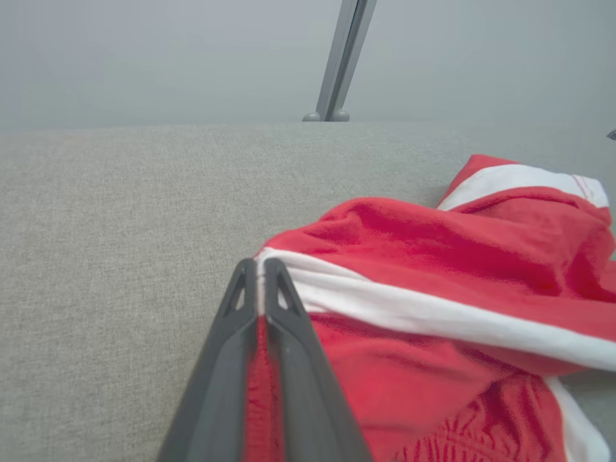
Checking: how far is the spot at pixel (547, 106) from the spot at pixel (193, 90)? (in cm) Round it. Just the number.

90

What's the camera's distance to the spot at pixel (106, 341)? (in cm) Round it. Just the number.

15

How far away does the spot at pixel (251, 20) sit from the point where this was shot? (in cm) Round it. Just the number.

52

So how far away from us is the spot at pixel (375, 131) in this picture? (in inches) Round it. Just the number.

15

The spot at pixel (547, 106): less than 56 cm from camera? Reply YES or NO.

NO

